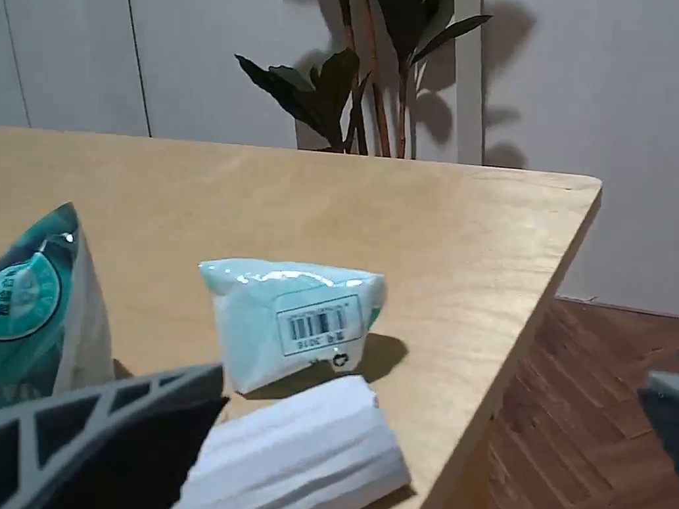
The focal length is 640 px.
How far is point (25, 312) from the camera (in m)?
0.232
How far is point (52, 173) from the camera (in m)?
0.623
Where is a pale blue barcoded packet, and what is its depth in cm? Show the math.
Pixel: (287, 318)
Edge pixels: (216, 328), (385, 296)
Size in the image = √((385 − 216)² + (328 − 296)²) = 172 px
Real size ≈ 7.7 cm
Distance = focal length × real size / size in the image = 640 × 7.7 / 172 = 28.7 cm
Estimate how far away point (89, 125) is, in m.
2.195
